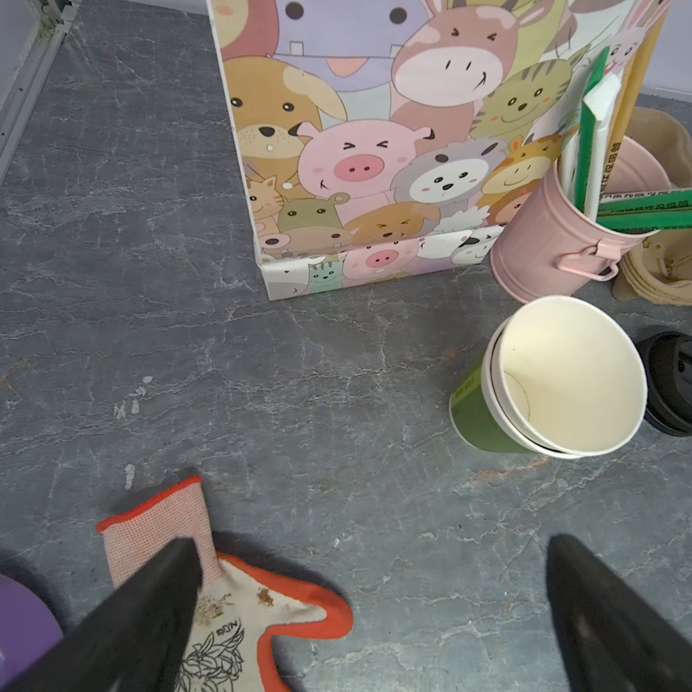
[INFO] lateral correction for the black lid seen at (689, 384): right
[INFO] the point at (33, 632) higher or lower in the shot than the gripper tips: lower
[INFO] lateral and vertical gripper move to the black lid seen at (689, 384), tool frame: right by 27.9 centimeters / down by 9.3 centimeters
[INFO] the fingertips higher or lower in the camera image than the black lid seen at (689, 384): lower
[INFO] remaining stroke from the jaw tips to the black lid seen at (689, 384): 21.8 centimeters
